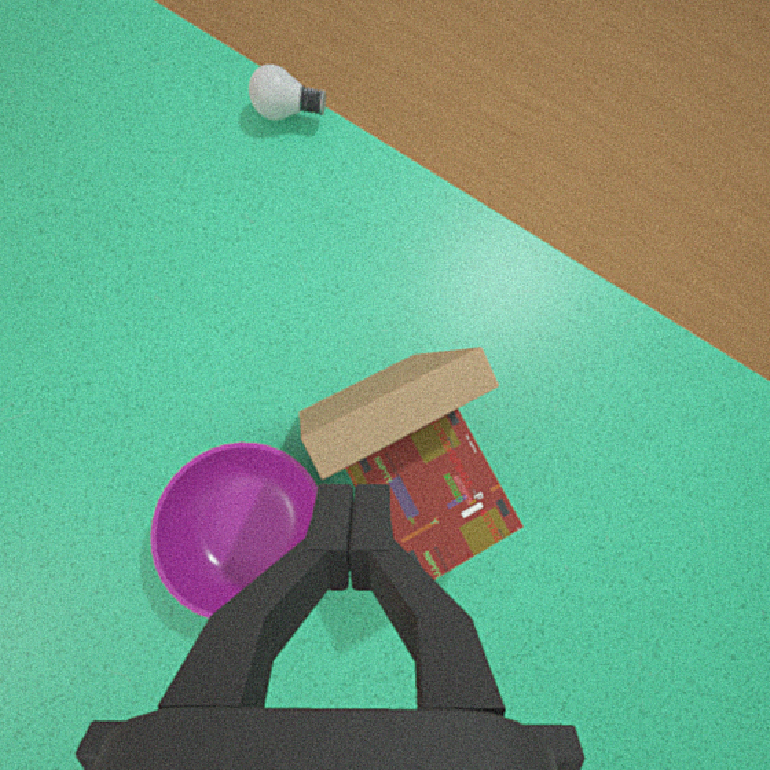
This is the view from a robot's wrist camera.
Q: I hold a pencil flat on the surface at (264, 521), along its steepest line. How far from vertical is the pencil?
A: 90 deg.
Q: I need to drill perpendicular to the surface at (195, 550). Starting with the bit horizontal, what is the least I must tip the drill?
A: 47 deg.
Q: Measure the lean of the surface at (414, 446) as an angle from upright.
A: 90 deg.
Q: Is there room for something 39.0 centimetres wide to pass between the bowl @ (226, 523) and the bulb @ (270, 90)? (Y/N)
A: N.
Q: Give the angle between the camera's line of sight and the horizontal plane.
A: 78 deg.
